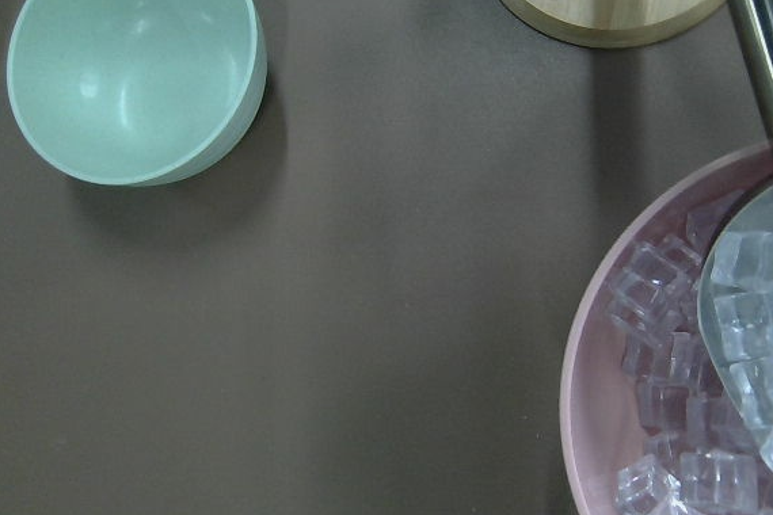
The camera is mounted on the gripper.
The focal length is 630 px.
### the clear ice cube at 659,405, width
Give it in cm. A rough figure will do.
2 cm

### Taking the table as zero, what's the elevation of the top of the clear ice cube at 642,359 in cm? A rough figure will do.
4 cm

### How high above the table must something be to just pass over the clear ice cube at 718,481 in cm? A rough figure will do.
6 cm

